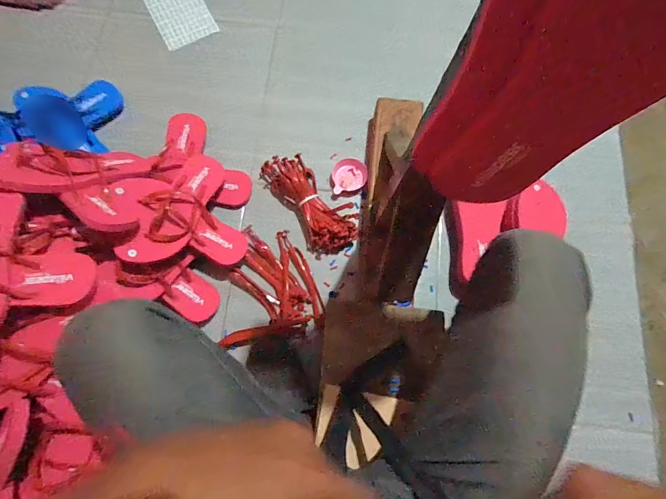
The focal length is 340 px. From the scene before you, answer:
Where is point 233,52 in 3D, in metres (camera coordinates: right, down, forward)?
(-0.232, -0.463, 0.792)

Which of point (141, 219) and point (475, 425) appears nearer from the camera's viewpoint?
point (475, 425)

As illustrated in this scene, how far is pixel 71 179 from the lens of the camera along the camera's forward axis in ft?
1.674

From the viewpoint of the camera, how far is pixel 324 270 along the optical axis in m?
0.660

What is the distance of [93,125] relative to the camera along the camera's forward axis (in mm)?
690

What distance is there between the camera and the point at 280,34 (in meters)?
0.777

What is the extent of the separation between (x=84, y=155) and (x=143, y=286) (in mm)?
238

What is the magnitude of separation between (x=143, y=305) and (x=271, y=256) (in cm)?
33.8

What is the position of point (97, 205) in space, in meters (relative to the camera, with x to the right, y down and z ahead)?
(-0.353, -0.065, 0.506)

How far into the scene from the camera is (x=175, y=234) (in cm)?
57.6

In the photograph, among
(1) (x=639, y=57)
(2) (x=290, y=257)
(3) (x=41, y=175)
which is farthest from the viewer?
(2) (x=290, y=257)

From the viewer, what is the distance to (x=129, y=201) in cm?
55.2

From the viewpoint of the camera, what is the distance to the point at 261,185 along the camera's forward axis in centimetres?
69.7

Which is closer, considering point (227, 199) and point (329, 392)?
point (329, 392)

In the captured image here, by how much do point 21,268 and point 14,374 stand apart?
0.469 ft

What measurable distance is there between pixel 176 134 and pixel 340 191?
1.132ft

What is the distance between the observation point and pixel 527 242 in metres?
0.406

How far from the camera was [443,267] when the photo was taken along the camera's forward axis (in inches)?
26.36

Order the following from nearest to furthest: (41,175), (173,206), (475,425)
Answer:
(475,425) → (41,175) → (173,206)

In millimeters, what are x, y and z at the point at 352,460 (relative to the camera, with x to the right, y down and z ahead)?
(28, 297, 476)

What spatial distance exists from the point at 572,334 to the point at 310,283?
41.4cm

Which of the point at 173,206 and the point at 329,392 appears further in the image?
the point at 173,206

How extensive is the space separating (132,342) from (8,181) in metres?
0.328
